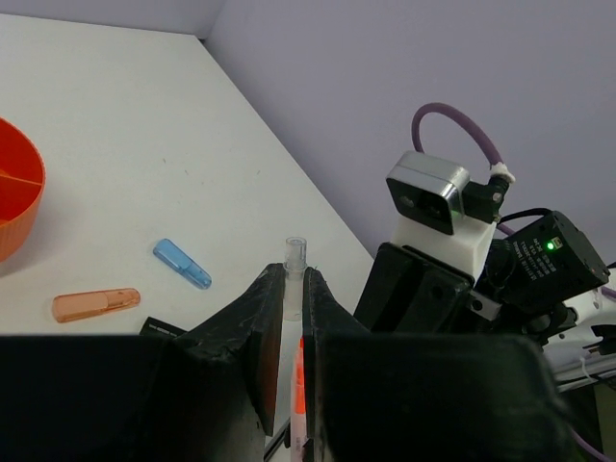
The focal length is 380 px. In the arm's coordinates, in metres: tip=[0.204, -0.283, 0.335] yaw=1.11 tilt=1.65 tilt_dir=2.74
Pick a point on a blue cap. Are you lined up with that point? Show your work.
Blue cap: pixel (171, 255)
Where the gripper would land if lowered straight down: (86, 454)
Error right in the image ≈ 0.009 m
Error up in the image ≈ 0.224 m
Image right, in the arm's axes = (cos(yaw), sin(yaw)) = (cos(1.11), sin(1.11)) = (0.445, 0.896)
Image up, in the arm's axes = (-sin(yaw), cos(yaw)) = (-0.896, 0.445)
Move = error right × image right + error up × image up = 0.009 × (0.445, 0.896) + 0.224 × (-0.896, 0.445) = (-0.197, 0.108) m
New position = tip + move = (0.204, -0.283) + (-0.197, 0.108) = (0.007, -0.175) m
Length of the move = √((-0.197)² + 0.108²) = 0.225 m
Lined up (within 0.02 m)? 0.225 ≥ 0.02, so no
